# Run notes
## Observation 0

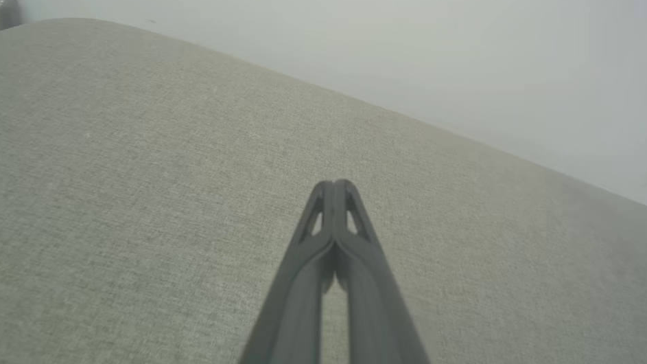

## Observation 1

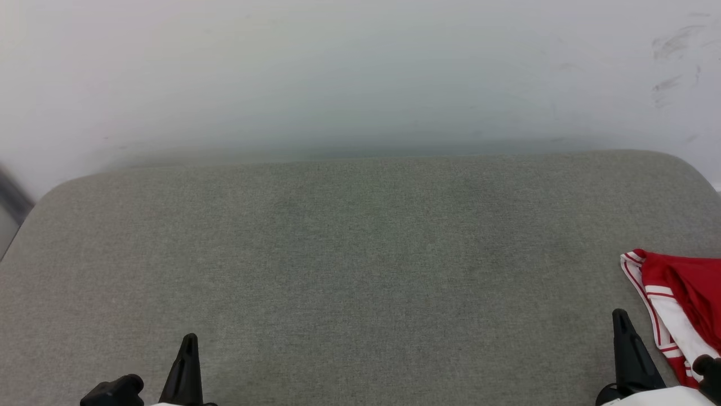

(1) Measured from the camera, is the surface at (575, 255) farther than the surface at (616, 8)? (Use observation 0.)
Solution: No
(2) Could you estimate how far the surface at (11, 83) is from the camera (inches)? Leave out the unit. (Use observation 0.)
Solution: 11.3
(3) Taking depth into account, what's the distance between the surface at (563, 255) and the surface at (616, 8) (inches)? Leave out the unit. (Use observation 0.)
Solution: 20.1
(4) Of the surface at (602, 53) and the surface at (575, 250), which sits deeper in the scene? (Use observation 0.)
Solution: surface at (602, 53)
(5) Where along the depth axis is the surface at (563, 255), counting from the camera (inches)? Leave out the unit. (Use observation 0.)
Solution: 12.4
